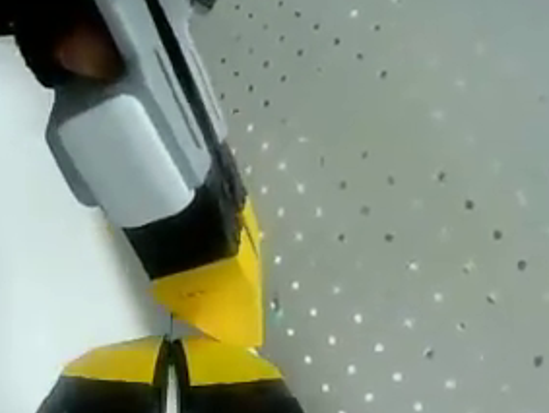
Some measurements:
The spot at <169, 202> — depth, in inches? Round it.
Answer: 3 in
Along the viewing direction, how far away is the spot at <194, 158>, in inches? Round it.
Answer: 4 in
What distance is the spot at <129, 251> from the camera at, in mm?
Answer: 332 mm
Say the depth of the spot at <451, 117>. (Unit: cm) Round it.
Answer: 24 cm
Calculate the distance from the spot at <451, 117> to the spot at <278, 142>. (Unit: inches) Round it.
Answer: 6 in
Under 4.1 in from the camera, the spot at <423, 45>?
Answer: no
